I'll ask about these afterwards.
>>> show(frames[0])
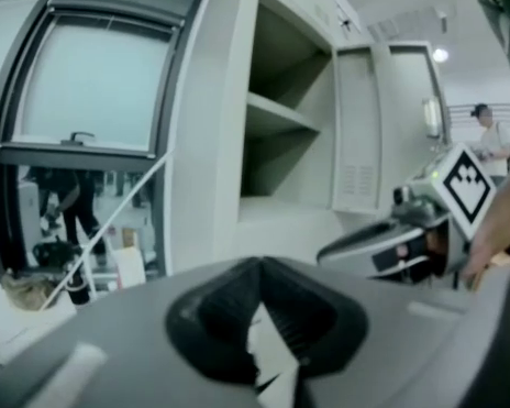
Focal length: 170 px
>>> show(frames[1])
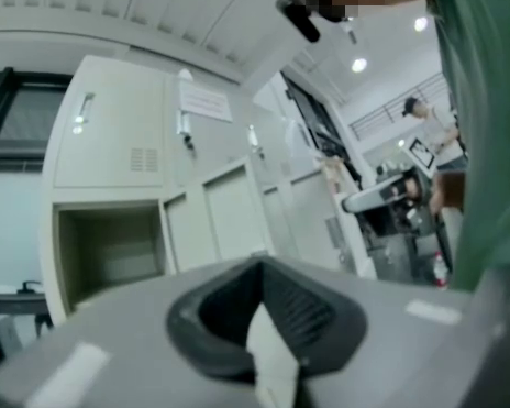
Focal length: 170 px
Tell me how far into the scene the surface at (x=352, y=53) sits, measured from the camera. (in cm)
327.0 cm.
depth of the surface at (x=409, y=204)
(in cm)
20.8 cm.
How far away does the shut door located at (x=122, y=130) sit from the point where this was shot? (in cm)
32.9 cm.
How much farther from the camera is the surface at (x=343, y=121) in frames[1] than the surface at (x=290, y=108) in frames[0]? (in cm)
441.5 cm.
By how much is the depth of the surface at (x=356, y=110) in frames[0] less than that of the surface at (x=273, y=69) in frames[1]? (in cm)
96.8 cm.
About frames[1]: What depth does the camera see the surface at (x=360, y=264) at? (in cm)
87.3 cm.
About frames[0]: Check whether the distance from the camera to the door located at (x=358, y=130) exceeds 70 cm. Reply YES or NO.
NO.
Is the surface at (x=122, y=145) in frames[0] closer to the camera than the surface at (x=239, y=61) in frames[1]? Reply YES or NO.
YES.
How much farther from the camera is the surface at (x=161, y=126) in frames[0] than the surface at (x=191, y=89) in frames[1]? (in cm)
17.2 cm.
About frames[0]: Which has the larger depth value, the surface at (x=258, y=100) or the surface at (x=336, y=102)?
The surface at (x=336, y=102).
